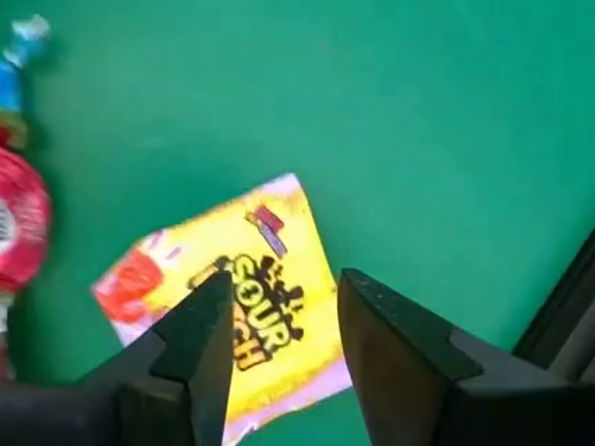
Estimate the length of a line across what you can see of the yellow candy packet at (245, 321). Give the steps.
True size ≈ 7.9 cm
Edge pixels: (186, 221), (299, 411)
Size in pixels = √((299 − 186)² + (411 − 221)²) = 221 px
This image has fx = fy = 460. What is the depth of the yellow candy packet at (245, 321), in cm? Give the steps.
Depth = focal length × true size / size in pixels = 460 × 7.9 / 221 = 16.4 cm
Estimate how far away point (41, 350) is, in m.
0.158
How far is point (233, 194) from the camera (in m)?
0.160
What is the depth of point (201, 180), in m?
0.159
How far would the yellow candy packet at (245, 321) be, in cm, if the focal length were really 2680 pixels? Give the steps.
Depth = focal length × true size / size in pixels = 2680 × 7.9 / 221 = 95.8 cm
